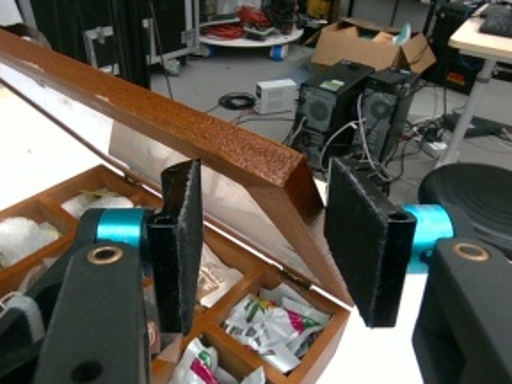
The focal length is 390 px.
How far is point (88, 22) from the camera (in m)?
1.893
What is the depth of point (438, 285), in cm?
7.3
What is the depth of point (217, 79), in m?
2.494
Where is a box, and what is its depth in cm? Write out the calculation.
Position in the image: (345, 36)
Opposite edges: (319, 40), (430, 50)
Size in the image = √((430 - 319)² + (50 - 40)²) = 111 px
Actual size ≈ 68.7 cm
Distance from the camera = focal length · actual size / size in the image = 390 · 68.7 / 111 = 241.4 cm
